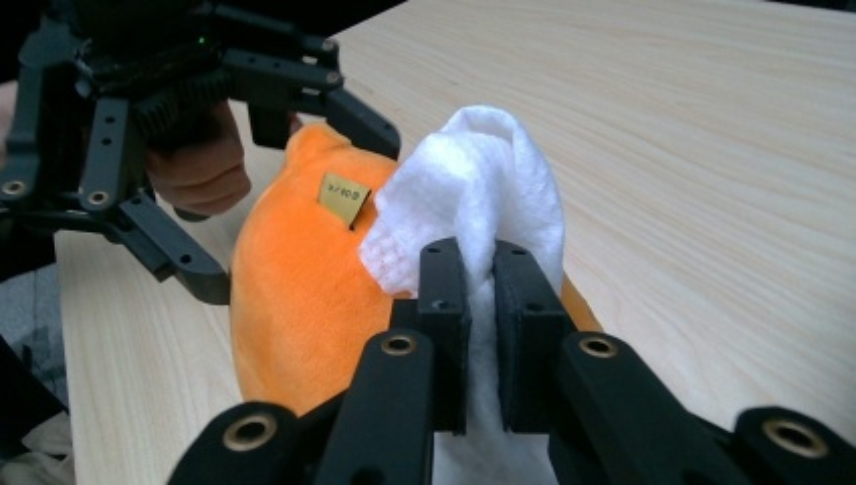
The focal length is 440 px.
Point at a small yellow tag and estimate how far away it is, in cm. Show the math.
Location: (344, 199)
Endpoints: (332, 214), (347, 181)
Size in the image = sqrt((347 - 332)**2 + (214 - 181)**2) = 36 px
True size ~ 1.0 cm
Distance from the camera = focal length * true size / size in the image = 440 * 1.0 / 36 = 12.2 cm
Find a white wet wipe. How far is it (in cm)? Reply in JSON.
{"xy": [475, 201], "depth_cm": 9.9}
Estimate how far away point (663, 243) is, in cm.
23.1
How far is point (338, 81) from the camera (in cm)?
19.2
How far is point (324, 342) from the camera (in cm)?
10.3
